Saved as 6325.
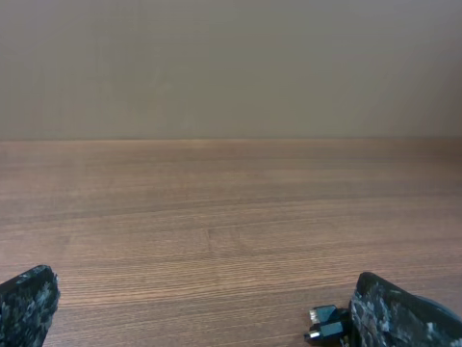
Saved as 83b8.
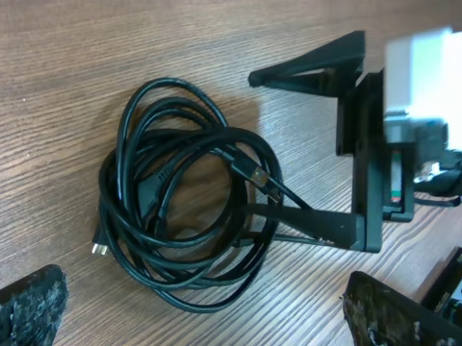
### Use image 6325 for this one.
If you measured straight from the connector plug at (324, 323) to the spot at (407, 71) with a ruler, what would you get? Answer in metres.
About 0.589m, straight-line.

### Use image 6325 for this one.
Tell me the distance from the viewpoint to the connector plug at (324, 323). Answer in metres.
The camera is 0.271m from the connector plug at (324, 323).

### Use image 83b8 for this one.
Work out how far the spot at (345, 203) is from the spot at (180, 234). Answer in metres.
The distance is about 0.209m.

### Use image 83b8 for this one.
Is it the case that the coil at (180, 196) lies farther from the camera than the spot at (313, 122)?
No.

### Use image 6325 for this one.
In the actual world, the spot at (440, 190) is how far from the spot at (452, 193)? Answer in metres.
It comes to 0.018m.

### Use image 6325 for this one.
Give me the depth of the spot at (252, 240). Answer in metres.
Estimated at 0.376m.

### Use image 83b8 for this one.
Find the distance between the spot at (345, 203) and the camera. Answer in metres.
Around 0.359m.

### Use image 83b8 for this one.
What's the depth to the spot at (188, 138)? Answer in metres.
I'd estimate 0.224m.

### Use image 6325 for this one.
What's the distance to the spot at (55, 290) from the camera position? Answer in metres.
0.092m.

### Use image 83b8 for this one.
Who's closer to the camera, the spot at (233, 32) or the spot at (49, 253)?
It's the spot at (49, 253).

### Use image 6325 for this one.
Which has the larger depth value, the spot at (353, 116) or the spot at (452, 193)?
I think the spot at (353, 116).

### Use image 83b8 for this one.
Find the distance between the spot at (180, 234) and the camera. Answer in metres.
It's 0.234m away.

